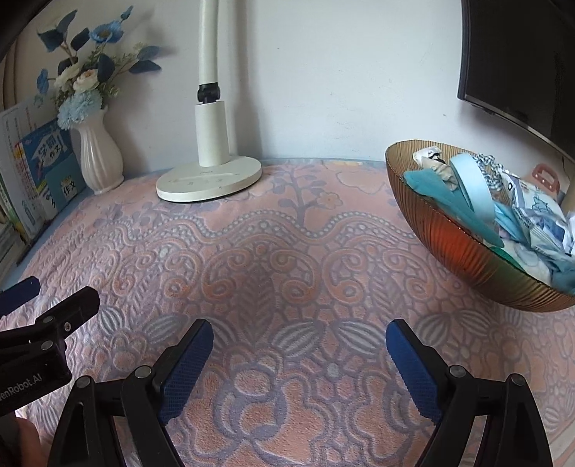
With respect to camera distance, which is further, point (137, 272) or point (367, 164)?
point (367, 164)

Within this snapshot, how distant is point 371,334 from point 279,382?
0.067 m

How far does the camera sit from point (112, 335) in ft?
0.450

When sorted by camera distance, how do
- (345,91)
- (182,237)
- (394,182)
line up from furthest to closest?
1. (345,91)
2. (182,237)
3. (394,182)

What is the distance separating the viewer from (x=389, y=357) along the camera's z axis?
0.409ft

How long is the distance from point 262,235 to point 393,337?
0.152 metres

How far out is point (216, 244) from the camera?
0.706 feet

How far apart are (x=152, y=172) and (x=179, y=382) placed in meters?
0.452

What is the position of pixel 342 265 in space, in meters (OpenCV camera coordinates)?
(0.045, 0.026, 0.189)

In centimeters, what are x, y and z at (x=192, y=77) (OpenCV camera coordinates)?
(-16.1, -26.8, 31.8)

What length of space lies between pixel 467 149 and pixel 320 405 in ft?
1.657

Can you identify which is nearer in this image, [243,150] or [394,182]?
[394,182]

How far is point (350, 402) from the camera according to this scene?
0.105 metres

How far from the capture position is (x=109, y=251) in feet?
0.697

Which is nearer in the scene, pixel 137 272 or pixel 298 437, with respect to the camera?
pixel 298 437

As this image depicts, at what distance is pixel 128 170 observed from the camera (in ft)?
1.379

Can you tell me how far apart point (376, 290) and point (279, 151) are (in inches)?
12.44

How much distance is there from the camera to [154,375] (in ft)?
0.204

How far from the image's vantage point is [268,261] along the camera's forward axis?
19.6cm

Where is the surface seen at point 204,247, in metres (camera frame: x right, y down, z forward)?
(-0.077, 0.012, 0.213)

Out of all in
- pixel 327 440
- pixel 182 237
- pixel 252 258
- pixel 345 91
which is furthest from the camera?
pixel 345 91

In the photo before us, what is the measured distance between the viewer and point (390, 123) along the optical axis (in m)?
0.358

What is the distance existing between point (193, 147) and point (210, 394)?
405 millimetres
